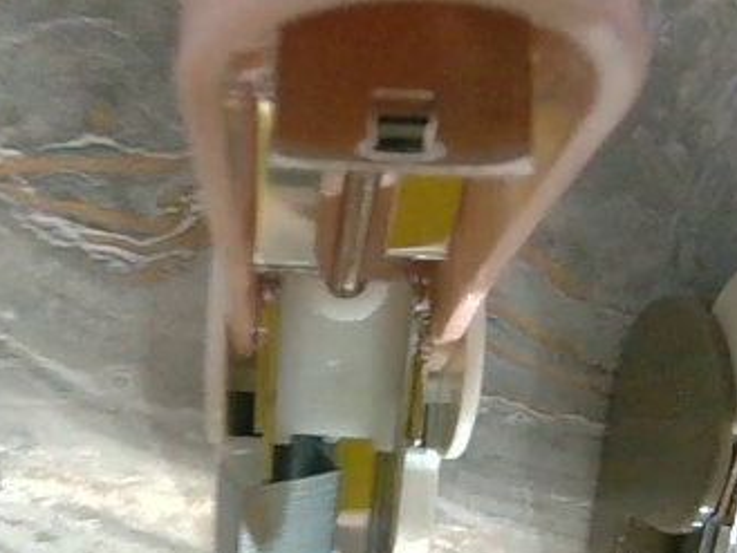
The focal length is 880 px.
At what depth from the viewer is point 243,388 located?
91 mm

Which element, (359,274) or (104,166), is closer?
(359,274)

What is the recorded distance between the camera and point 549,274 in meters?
0.112

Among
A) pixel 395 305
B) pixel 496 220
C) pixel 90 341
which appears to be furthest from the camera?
pixel 90 341

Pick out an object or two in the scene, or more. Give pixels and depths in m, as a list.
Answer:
- stapler [408,39]: 0.048 m

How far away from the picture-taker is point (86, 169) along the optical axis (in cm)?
10.4

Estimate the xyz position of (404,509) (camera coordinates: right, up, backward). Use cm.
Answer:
(0.4, -2.6, -9.9)

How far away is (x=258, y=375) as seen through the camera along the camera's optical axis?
0.298 ft

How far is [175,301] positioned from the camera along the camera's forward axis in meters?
0.109

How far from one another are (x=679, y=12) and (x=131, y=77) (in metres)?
0.063

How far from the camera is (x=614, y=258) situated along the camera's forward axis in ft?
0.367

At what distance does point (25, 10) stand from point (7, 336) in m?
0.041

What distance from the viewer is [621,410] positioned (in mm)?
113

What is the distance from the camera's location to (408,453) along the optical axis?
96 millimetres

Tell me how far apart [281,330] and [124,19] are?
0.141ft

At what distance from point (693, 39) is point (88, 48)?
70 millimetres

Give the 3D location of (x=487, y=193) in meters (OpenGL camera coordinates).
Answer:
(0.009, 0.006, -0.068)

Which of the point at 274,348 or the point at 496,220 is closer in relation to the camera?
the point at 496,220
